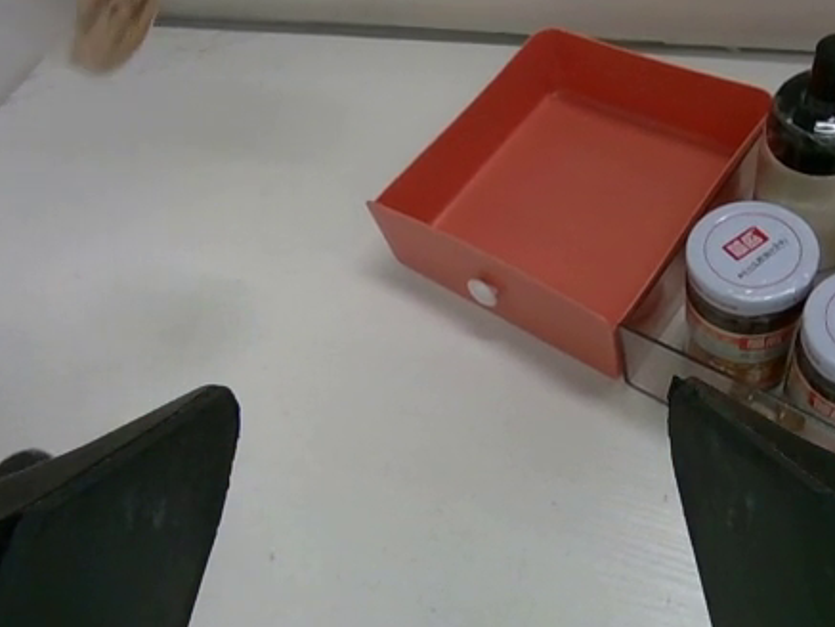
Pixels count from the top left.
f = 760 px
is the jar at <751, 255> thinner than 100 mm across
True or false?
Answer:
true
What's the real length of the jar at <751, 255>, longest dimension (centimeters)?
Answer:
8.9 cm
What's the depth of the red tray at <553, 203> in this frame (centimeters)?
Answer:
52.7 cm
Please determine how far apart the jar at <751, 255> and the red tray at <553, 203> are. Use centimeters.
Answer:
19.1 cm
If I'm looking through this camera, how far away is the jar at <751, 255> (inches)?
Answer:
14.2 in
